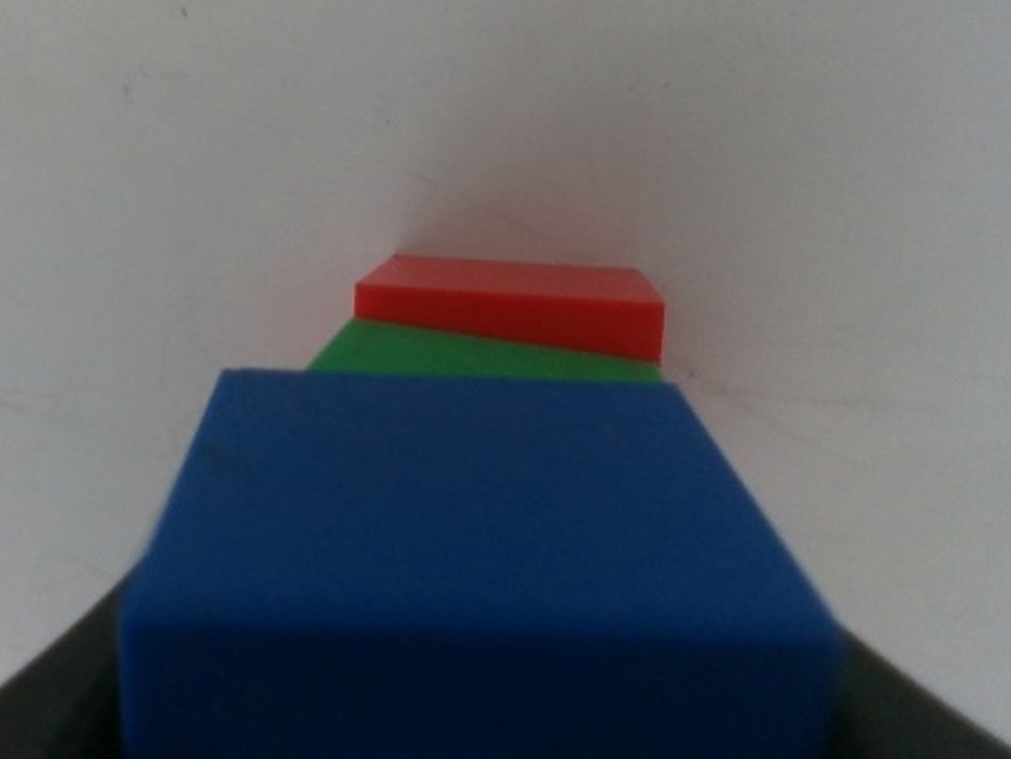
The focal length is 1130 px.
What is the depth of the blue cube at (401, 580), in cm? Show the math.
Physical size ≈ 6.1 cm
Edge pixels: (133, 580), (805, 580)
Size in the image = 805 - 133 = 672 px
Distance = focal length * physical size / size in the image = 1130 * 6.1 / 672 = 10.3 cm
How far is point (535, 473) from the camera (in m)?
0.12
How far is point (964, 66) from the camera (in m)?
0.22
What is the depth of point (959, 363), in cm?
23.0
